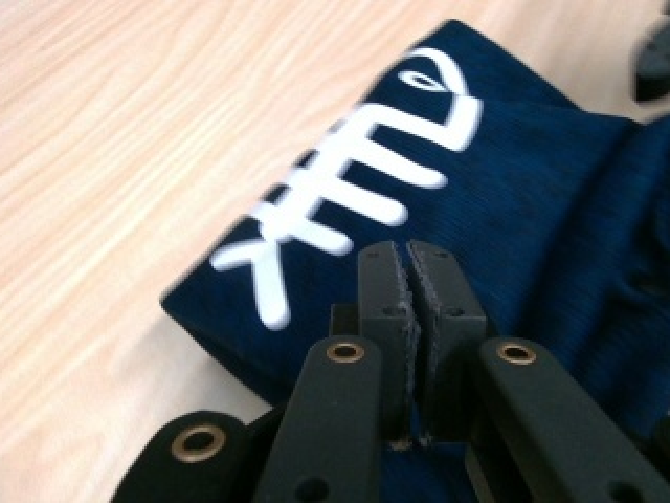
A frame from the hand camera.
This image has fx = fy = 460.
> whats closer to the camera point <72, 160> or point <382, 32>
Point <72, 160> is closest.
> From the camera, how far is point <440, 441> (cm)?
I'd estimate 8.2 cm.
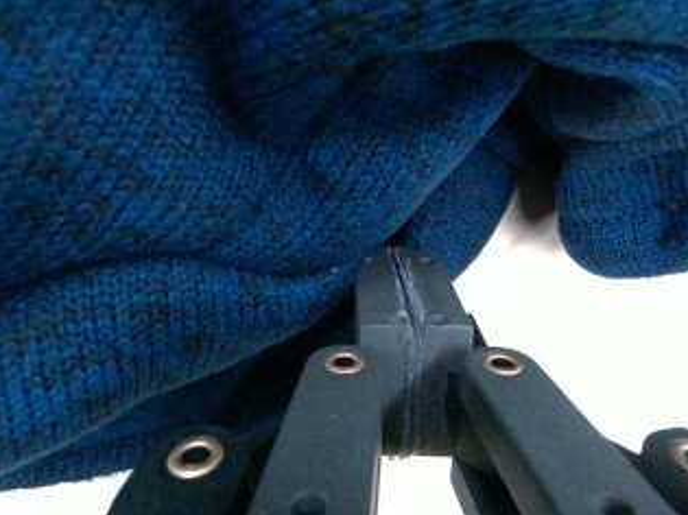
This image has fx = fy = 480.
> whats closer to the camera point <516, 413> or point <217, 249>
Point <516, 413> is closest.
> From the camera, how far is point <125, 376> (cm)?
I'd estimate 8.5 cm.
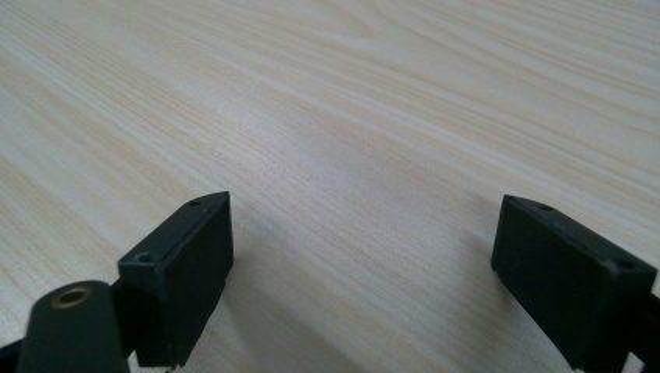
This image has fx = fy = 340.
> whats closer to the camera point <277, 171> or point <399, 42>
Point <277, 171> is closest.
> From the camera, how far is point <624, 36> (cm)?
I'd estimate 15.5 cm.
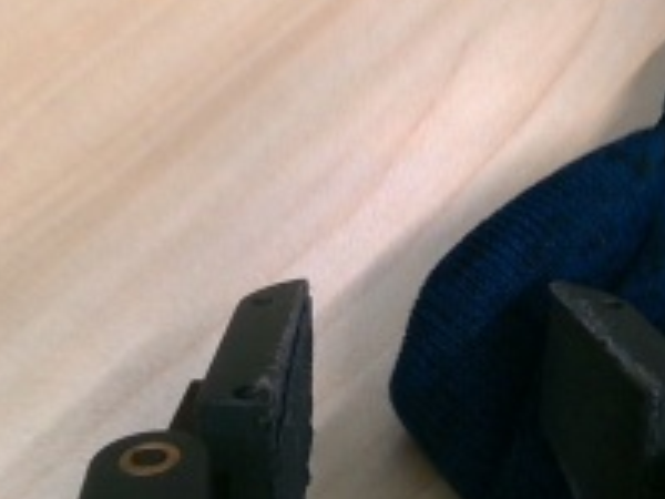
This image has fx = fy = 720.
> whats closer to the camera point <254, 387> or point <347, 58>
Point <254, 387> is closest.
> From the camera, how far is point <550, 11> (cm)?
I'd estimate 17.2 cm.
